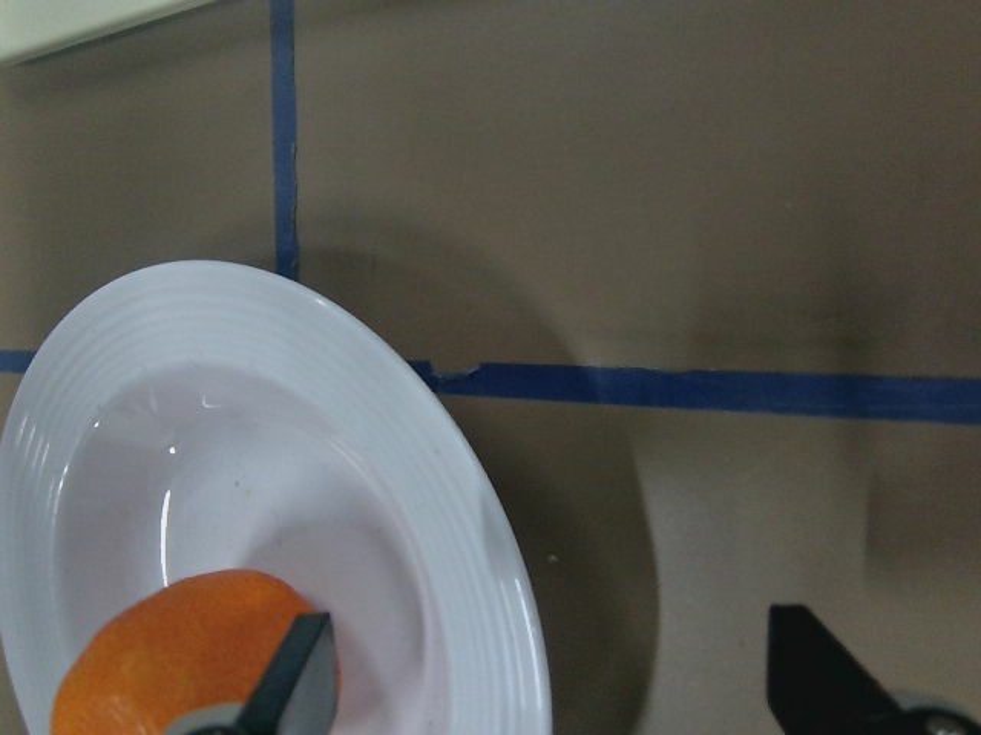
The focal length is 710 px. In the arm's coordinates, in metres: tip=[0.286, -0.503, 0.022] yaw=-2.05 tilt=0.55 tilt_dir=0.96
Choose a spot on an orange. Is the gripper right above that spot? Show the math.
Orange: pixel (192, 646)
Going straight down, the gripper lands at: (546, 623)
Offset right in the picture ≈ -0.081 m
Offset up in the picture ≈ -0.011 m
Picture right, in the arm's axes = (cos(yaw), sin(yaw)) = (cos(-2.05), sin(-2.05)) = (-0.461, -0.887)
Picture up, in the arm's axes = (-sin(yaw), cos(yaw)) = (0.887, -0.461)
Move = offset right · picture right + offset up · picture up = -0.081 · (-0.461, -0.887) + (-0.011) · (0.887, -0.461) = (0.028, 0.077) m
Target = tip + move = (0.286, -0.503) + (0.028, 0.077) = (0.314, -0.426) m
Distance to move = √(0.028² + 0.077²) = 0.082 m
Lined up (within 0.02 m)? 0.082 ≥ 0.02, so no
